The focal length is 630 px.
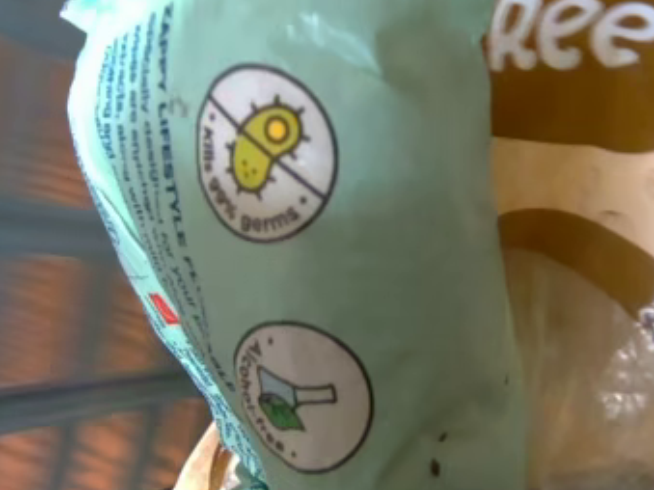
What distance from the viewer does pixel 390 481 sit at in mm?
66

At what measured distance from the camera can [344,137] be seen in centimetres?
6.5

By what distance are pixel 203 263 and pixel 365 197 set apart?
0.064ft

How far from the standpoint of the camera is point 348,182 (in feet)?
0.214

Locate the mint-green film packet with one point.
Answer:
[344,280]

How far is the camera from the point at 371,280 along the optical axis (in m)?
0.065

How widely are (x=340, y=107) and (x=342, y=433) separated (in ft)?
0.113

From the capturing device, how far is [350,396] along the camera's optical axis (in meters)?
0.066

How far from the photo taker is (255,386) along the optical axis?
70 mm

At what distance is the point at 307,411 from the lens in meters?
0.068

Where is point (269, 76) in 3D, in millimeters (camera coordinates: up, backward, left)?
(17, -68, 6)

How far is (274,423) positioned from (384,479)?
13 mm

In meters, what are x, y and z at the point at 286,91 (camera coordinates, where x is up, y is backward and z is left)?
(0.016, -0.067, 0.004)

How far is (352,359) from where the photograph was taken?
66 mm
